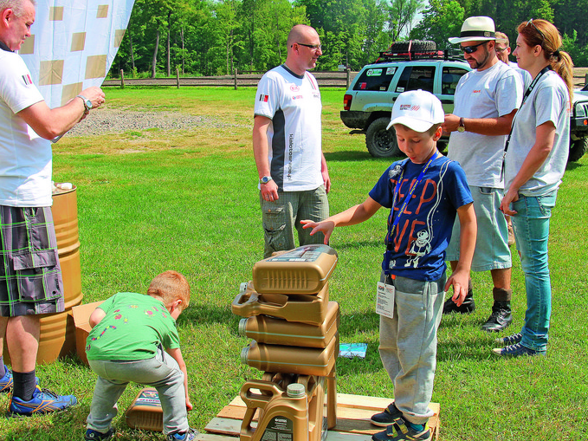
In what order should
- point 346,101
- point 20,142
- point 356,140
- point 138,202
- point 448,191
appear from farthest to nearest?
1. point 356,140
2. point 346,101
3. point 138,202
4. point 20,142
5. point 448,191

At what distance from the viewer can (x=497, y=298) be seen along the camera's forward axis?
446 centimetres

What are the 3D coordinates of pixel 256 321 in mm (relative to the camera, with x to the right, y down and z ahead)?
(-158, 427, 2475)

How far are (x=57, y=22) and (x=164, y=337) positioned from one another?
2610 mm

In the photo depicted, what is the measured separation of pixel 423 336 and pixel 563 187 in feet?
27.3

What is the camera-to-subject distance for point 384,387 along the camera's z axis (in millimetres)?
3545

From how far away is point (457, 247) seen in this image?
4.52 m

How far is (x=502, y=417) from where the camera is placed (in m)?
3.21

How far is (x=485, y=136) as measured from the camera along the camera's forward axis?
4283mm

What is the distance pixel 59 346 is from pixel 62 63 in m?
2.00

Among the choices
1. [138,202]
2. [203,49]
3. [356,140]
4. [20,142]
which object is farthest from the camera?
[203,49]

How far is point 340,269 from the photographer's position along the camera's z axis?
5871mm

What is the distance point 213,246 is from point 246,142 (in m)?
10.4

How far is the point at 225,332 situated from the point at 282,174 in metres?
1.27

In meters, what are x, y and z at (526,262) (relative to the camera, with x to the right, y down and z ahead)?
(1.54, 0.28, 3.86)

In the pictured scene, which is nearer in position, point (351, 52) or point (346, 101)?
point (346, 101)

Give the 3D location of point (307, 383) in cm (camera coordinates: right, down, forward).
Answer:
(6, 69, 245)

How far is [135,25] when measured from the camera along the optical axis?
61964 millimetres

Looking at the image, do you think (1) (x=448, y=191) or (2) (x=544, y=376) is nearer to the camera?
(1) (x=448, y=191)

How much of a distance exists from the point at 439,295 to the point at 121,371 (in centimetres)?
150

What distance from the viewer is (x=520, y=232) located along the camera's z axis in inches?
153

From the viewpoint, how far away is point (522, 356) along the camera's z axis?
3915 millimetres

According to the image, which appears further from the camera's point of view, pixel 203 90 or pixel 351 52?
pixel 351 52
